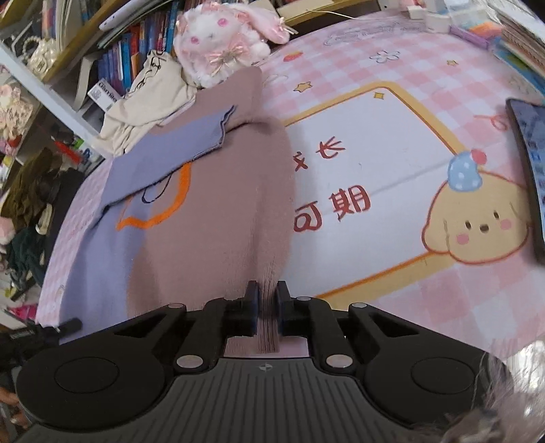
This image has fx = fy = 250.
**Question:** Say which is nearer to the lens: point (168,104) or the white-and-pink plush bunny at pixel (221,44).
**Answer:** The white-and-pink plush bunny at pixel (221,44)

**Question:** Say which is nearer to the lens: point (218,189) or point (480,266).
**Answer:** Point (480,266)

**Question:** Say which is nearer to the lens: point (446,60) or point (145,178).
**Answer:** Point (446,60)

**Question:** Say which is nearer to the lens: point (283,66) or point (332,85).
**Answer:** Point (332,85)

